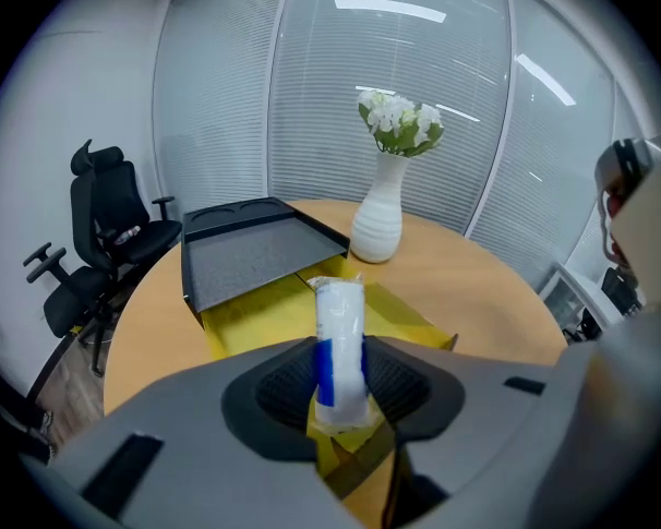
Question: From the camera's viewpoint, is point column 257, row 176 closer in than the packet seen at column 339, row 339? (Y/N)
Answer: N.

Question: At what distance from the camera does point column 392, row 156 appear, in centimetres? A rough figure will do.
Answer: 22

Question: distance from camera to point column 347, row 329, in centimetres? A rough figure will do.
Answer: 9

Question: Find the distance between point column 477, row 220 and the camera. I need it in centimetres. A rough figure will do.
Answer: 66

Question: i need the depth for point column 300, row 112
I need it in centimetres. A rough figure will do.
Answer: 57

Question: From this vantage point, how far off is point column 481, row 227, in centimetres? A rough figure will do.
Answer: 67

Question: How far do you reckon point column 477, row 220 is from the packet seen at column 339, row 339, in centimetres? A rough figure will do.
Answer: 97

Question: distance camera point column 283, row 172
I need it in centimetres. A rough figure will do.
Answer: 75

